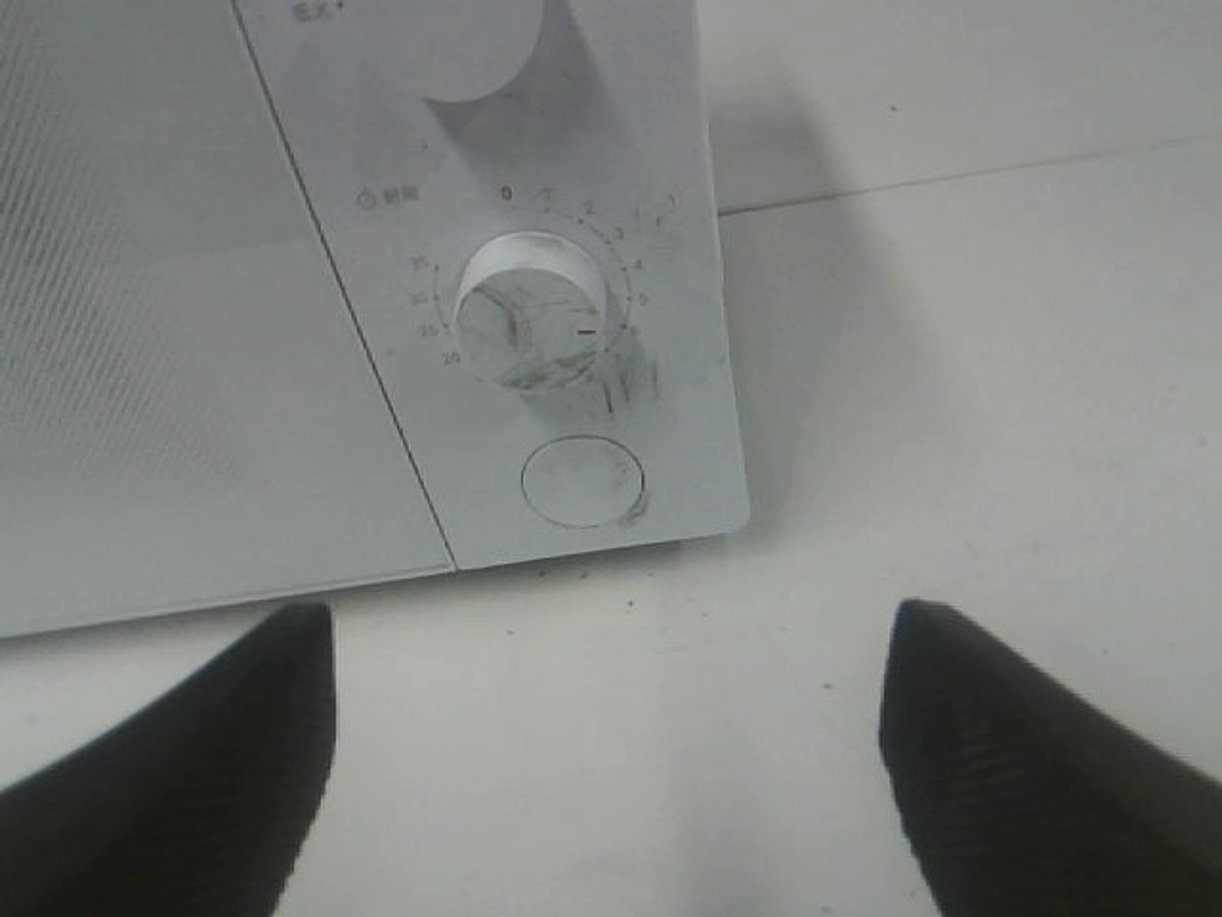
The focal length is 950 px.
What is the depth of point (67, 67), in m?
0.207
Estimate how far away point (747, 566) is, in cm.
30.0
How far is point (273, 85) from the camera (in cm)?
20.8
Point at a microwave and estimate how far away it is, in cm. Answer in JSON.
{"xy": [363, 268], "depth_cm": 23.4}
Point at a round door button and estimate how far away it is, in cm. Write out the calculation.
Pixel: (583, 482)
Edge pixels: (522, 482), (642, 482)
Apparent size = 642 − 522 = 120 px
Actual size ≈ 3.5 cm
Depth = focal length × actual size ÷ apparent size = 950 × 3.5 ÷ 120 = 27.7 cm
